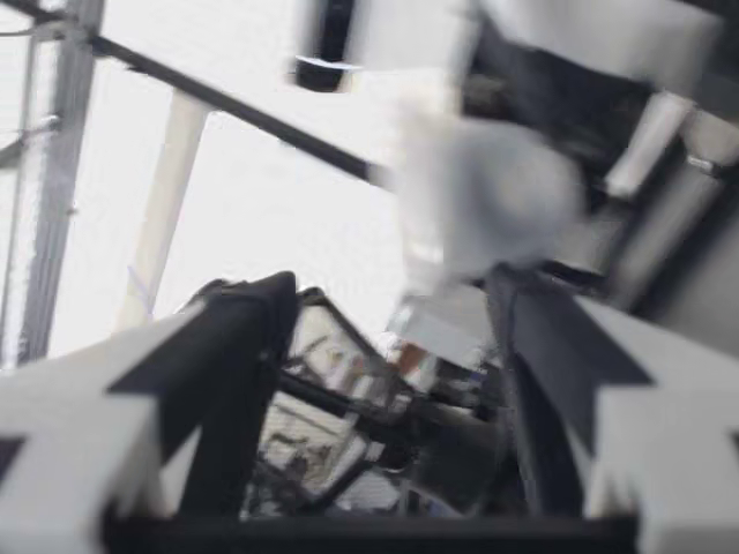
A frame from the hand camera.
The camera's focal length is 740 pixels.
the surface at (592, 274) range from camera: 34 in
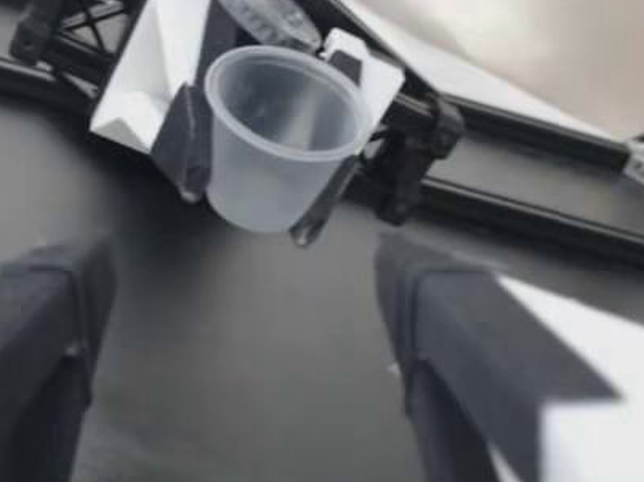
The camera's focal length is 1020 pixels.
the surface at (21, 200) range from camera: 23 in
